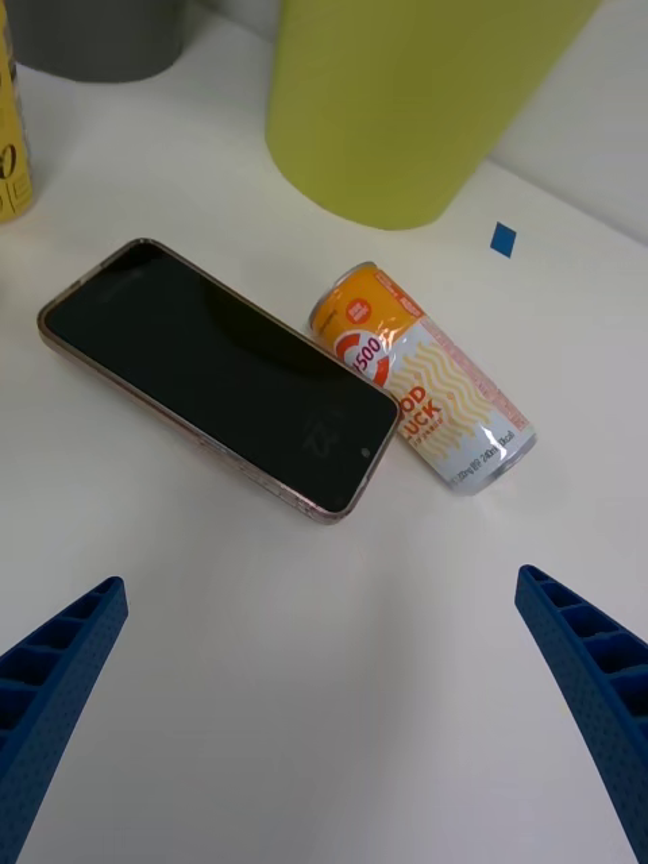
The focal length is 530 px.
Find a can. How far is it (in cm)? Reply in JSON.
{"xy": [446, 409], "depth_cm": 26.7}
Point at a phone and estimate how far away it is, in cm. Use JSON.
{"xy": [289, 415], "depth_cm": 24.5}
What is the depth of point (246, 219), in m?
0.35
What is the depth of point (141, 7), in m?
0.34
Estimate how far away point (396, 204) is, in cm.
36.8
